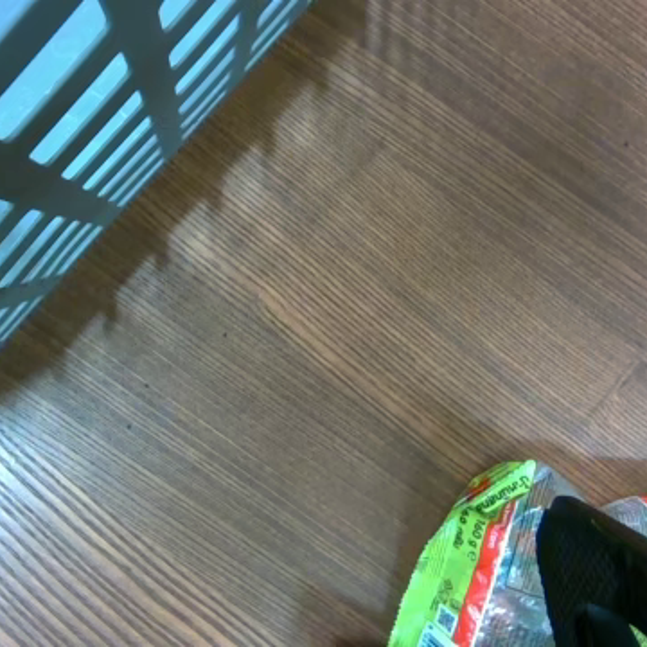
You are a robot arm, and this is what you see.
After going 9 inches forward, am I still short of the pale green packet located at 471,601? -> No.
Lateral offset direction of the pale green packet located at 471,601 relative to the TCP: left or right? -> Right.
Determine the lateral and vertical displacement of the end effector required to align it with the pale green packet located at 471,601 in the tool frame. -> Right 3.8 inches and down 5.9 inches.
